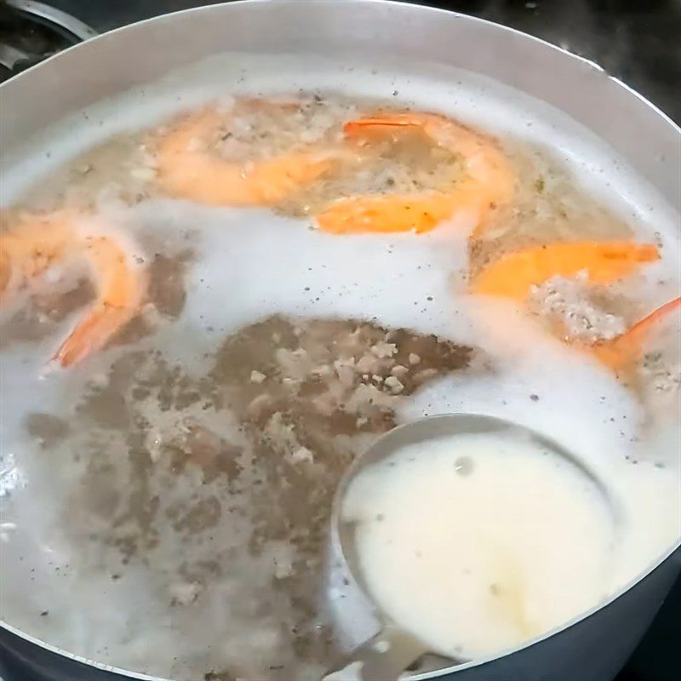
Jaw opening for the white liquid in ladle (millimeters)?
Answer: 85
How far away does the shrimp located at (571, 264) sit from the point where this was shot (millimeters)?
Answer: 546
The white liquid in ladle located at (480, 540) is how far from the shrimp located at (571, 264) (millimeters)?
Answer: 125
